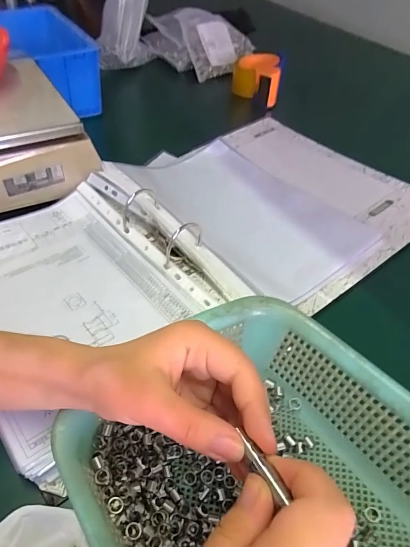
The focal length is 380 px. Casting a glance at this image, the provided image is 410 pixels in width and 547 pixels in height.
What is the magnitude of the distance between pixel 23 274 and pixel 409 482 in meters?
0.401

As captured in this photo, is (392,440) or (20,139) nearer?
(392,440)

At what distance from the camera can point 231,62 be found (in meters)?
0.913

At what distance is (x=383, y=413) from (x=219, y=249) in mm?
241

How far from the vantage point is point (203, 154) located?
0.650 meters

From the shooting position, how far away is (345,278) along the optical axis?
47.8 centimetres

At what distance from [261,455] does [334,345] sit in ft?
0.498

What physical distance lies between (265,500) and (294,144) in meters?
0.648

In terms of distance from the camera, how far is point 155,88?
0.919 m

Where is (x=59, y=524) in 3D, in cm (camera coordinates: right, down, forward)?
(-10.6, 18.3, 23.7)

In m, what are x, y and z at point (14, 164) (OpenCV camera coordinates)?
(-0.231, -0.125, 0.449)

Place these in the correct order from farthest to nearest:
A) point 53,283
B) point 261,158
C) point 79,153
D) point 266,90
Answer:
point 266,90 → point 261,158 → point 79,153 → point 53,283

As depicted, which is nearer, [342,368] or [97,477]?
[97,477]

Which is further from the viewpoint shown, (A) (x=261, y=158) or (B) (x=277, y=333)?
(A) (x=261, y=158)

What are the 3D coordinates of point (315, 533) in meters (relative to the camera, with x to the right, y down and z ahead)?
(0.040, 0.096, 0.132)

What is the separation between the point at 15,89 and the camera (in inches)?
20.74

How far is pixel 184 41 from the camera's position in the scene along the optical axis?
873mm

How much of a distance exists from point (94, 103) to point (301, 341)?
0.611 meters

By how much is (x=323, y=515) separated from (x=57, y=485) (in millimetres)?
219

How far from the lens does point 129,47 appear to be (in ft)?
2.900

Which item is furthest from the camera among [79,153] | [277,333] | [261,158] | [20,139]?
[261,158]

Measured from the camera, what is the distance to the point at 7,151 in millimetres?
437

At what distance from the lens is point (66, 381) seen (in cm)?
21.1
